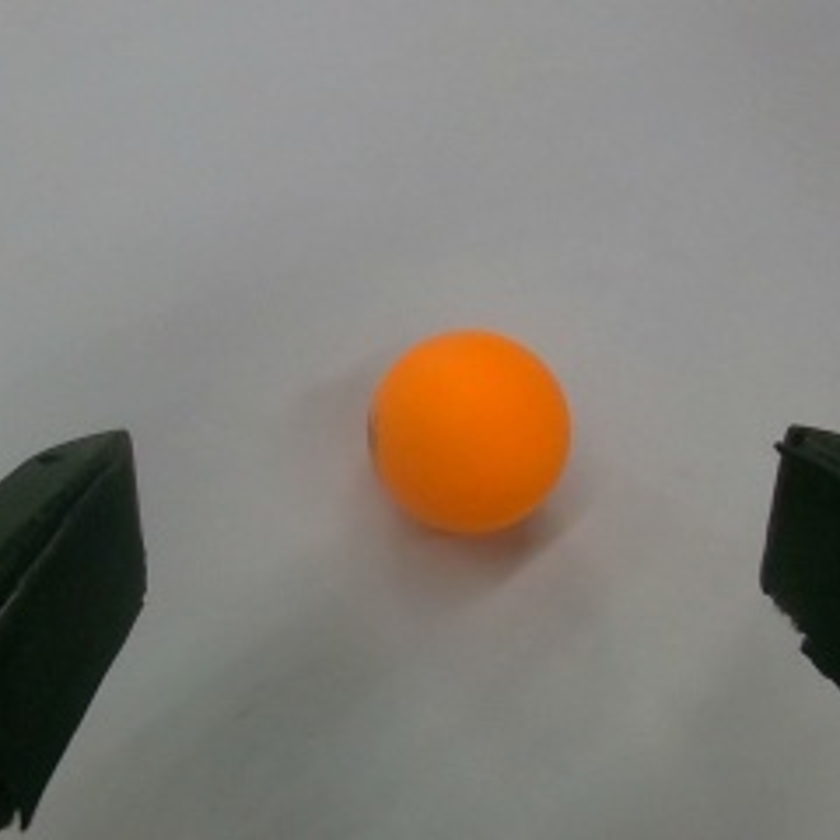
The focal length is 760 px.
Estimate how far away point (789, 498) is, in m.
0.085
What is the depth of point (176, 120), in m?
0.229
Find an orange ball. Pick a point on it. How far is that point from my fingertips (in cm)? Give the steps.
Where the fingertips would meet: at (443, 470), depth: about 11.4 cm
Orange ball: at (470, 432), depth: about 13.7 cm
Ahead = object depth - fingertip depth = 13.7 - 11.4 = 2.3 cm
Right of the fingertips: about 0.7 cm
Down from the fingertips: about -0.5 cm
Distance = sqrt(ahead^2 + right^2 + down^2) = sqrt(2.3^2 + 0.7^2 + (-0.5)^2) = 2.5 cm
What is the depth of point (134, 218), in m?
0.205
